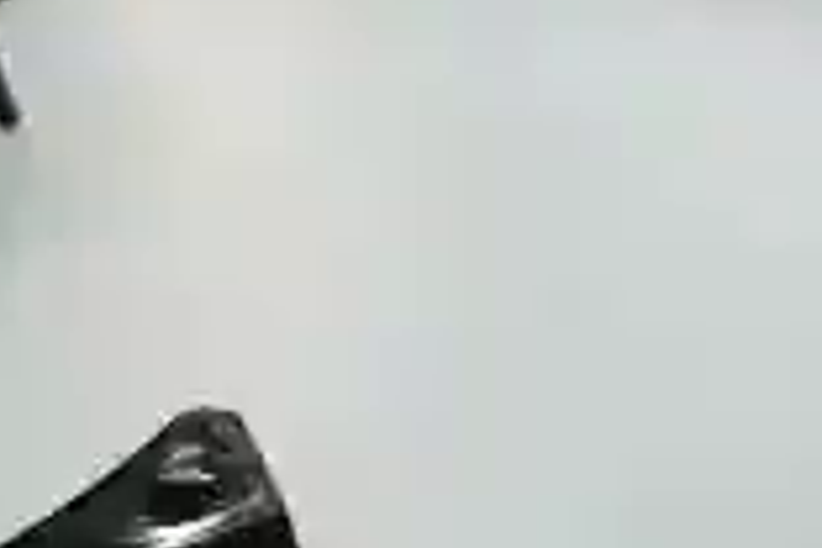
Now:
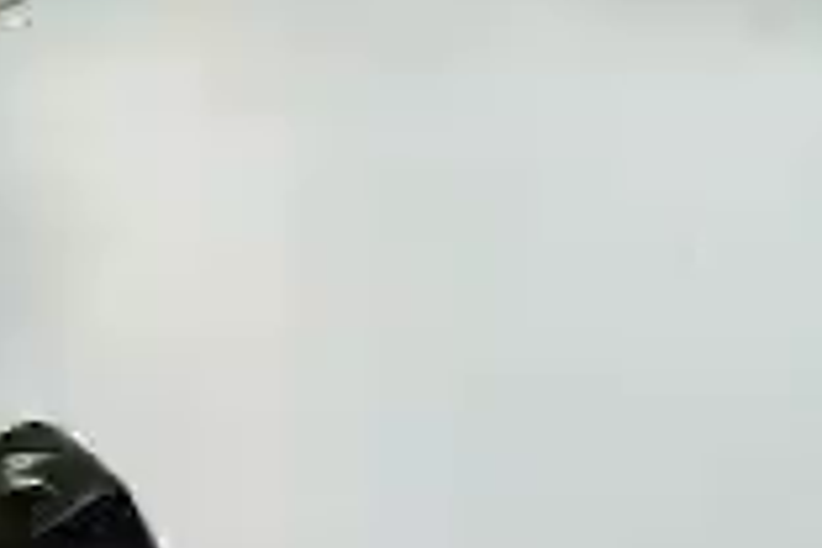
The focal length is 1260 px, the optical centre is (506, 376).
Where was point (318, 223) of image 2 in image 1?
[381, 154]
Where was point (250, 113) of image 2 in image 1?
[330, 41]
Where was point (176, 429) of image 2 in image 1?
[220, 331]
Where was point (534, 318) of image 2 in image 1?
[575, 267]
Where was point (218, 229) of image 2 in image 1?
[285, 148]
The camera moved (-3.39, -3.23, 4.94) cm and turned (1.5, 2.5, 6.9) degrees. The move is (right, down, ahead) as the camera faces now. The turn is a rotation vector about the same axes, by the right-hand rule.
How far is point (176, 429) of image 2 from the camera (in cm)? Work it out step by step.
In image 1: (220, 331)
Lens distortion: small
Corrected for the turn = (220, 331) rotated by (-1.5, -2.5, -6.9) degrees = (160, 402)
Shift in y = 402 - 429 = -27 px
Pixels from centre = 402 - 376 = 26 px
Depth = (focal length × move down - pixels from centre × move ahead) / shift = (1260 × (-3.23) - 26 × 4.94) / (-27) = (-4069.8 - 128.44) / (-27) = -4198.24 / (-27) = 155.5 cm
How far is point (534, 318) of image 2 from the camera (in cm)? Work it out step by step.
In image 1: (575, 267)
Lens distortion: small
Corrected for the turn = (575, 267) rotated by (-1.5, -2.5, -6.9) degrees = (508, 296)
Shift in x = 508 - 534 = -26 px
Pixels from centre = 508 - 506 = 2 px
Depth = (focal length × move right - pixels from centre × move ahead) / shift = (1260 × (-3.39) - 2 × 4.94) / (-26) = (-4271.4 - 9.88) / (-26) = -4281.28 / (-26) = 164.7 cm
